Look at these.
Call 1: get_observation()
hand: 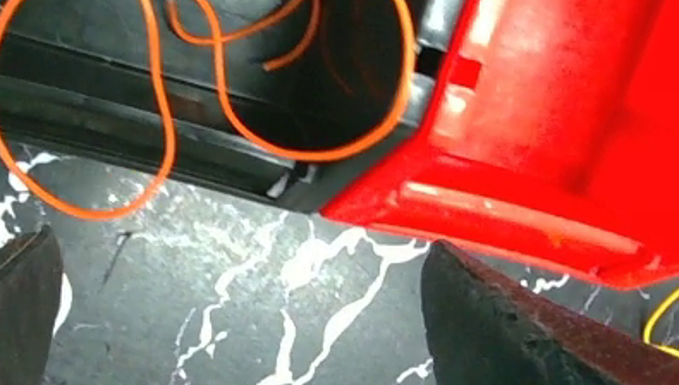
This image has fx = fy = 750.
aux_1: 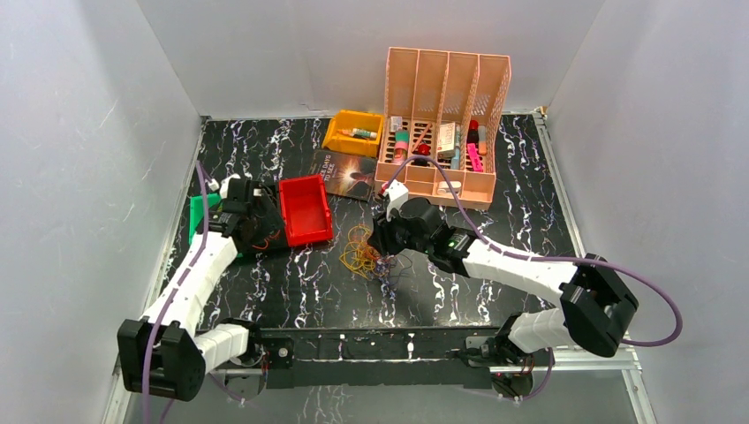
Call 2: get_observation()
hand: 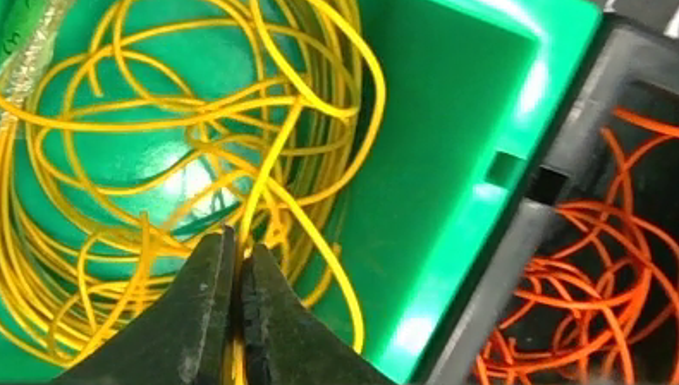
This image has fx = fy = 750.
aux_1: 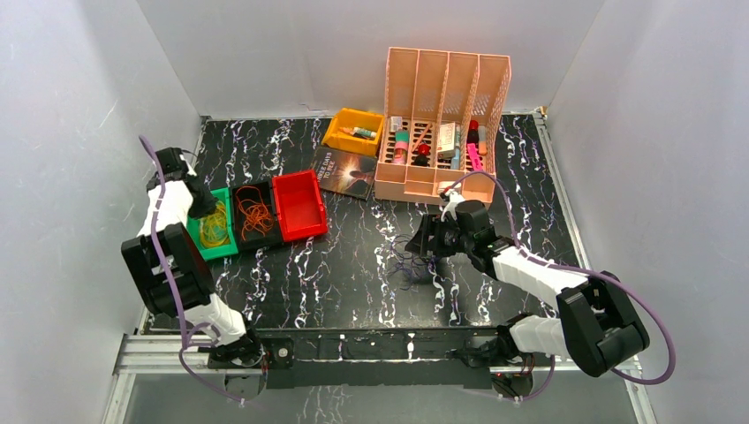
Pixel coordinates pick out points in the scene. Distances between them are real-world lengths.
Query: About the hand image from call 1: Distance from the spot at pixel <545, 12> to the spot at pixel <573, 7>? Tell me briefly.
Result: Approximately 1.0 cm.
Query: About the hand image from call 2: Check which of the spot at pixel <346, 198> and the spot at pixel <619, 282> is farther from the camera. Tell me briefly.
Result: The more distant is the spot at pixel <619, 282>.
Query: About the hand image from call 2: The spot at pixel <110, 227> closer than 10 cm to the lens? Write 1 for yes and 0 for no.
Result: 0
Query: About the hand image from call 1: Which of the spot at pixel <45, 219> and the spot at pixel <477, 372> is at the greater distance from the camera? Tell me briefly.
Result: The spot at pixel <45, 219> is farther.
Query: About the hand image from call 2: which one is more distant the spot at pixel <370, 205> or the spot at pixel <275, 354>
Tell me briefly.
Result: the spot at pixel <370, 205>
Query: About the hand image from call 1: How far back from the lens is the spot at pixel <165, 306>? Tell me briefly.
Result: 26.0 cm.
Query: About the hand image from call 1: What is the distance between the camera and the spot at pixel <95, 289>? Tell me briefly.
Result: Estimated at 25.0 cm.
